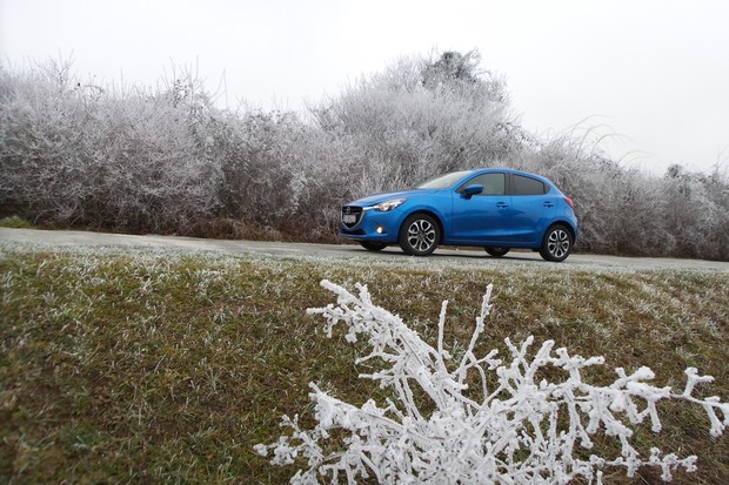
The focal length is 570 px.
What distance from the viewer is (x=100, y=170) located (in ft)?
36.1

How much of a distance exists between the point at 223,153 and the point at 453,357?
9.60 m

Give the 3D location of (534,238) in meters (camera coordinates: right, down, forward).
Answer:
(3.14, -0.07, 10.45)

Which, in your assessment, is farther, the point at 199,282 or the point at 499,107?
the point at 499,107

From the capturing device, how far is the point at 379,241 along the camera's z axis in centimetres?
935

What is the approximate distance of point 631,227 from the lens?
60.7 feet

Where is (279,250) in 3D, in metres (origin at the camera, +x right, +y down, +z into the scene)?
(-1.32, 0.13, 8.78)

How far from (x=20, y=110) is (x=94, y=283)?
28.6 feet

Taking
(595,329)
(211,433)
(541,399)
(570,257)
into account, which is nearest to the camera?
(541,399)

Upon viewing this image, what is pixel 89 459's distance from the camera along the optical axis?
264 cm

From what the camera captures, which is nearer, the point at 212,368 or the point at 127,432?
the point at 127,432

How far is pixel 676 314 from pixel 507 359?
241cm

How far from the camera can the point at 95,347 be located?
3273 mm

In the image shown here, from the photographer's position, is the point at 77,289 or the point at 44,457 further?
the point at 77,289

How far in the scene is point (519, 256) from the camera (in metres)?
12.1

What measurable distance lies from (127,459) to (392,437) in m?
1.34

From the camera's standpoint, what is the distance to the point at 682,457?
3816 millimetres

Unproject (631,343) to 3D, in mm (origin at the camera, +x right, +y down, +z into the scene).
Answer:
(2268, 857, 4797)

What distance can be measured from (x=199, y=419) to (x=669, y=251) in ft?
63.8

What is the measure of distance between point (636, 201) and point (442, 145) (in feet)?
22.9

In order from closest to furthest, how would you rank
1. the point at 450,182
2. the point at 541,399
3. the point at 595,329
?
1. the point at 541,399
2. the point at 595,329
3. the point at 450,182

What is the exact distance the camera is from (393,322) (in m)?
2.30

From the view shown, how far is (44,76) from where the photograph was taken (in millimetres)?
12094
